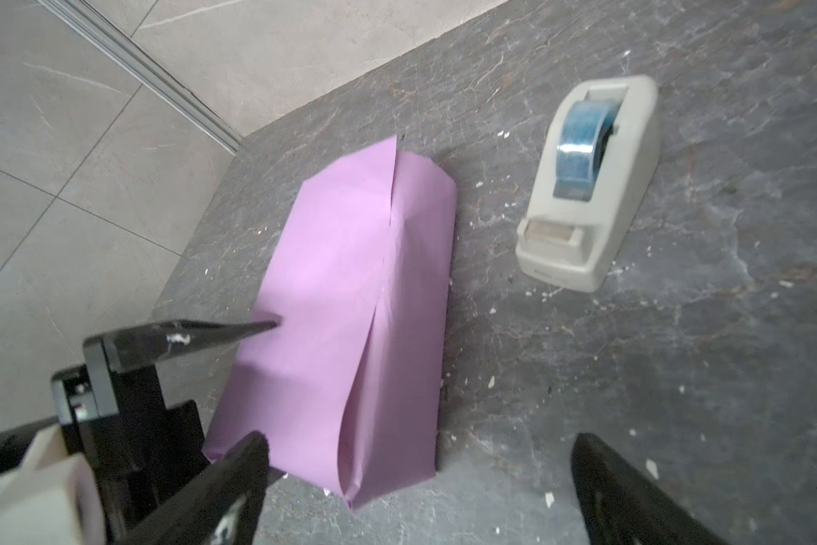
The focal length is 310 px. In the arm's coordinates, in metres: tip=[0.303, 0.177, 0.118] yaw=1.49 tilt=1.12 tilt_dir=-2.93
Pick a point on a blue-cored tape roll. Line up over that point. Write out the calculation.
Blue-cored tape roll: at (587, 127)
Going straight down, the gripper lands at: (516, 460)
Offset right in the image: about 0.081 m
Offset up in the image: about 0.143 m
Image right, in the arm's axes = (cos(yaw), sin(yaw)) = (cos(1.49), sin(1.49)) = (0.081, 0.997)
Image up, in the arm's axes = (-sin(yaw), cos(yaw)) = (-0.997, 0.081)
Move = offset right * image right + offset up * image up = 0.081 * (0.081, 0.997) + 0.143 * (-0.997, 0.081) = (-0.136, 0.092) m
New position = tip + move = (0.303, 0.177) + (-0.136, 0.092) = (0.167, 0.269) m
Distance to move = sqrt((-0.136)^2 + 0.092^2) = 0.164 m
Lined up to begin with (within 0.02 m)? 0.164 >= 0.02, so no
